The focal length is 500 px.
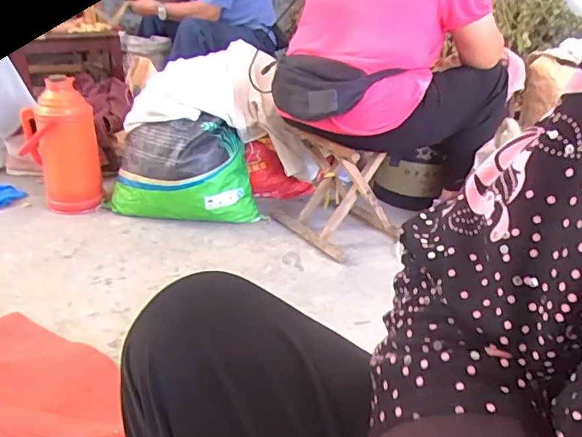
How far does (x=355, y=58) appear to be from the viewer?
1.10 metres

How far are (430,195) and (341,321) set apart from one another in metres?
0.65

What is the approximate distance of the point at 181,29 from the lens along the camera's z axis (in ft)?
6.68

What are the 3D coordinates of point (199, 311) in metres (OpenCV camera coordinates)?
(-0.061, 0.062, 0.332)

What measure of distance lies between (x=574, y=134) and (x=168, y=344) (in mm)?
249

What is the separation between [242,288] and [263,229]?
1.04m

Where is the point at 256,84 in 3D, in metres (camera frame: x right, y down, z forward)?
(-0.096, -0.373, 1.393)

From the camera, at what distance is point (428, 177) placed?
4.895ft

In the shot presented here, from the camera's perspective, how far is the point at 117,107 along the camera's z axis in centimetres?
174.2

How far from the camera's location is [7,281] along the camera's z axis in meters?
1.09

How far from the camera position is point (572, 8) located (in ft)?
6.39

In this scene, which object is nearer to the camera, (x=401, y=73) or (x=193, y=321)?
(x=193, y=321)

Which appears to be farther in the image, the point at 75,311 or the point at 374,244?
the point at 374,244

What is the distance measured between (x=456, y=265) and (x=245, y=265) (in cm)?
98.3

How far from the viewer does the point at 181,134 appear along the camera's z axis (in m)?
1.29

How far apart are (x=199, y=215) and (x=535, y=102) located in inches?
45.46

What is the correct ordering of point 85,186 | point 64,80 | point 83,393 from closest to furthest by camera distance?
point 83,393 < point 64,80 < point 85,186

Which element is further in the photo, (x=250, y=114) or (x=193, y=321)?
(x=250, y=114)

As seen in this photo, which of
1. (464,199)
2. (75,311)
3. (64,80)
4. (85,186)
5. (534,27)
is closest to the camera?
(464,199)

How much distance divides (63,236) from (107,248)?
13.3 cm

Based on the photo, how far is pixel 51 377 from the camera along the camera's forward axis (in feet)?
2.60

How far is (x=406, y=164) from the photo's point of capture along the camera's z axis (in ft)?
4.78

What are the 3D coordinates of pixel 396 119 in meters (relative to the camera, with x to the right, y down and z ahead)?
(0.235, -0.221, 1.121)
